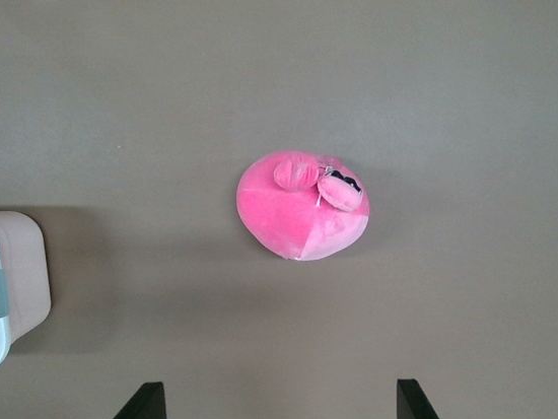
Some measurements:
Based on this photo, what's the distance between the toy @ (303, 206) and the table @ (281, 407) in cm?
Answer:
~39.9 centimeters
Camera-wise, the toy @ (303, 206) or the table @ (281, 407), which is closer?
Answer:
the toy
Let's figure out how wide the toy @ (303, 206) is. Give it in cm.
Answer:
~18.2 centimeters
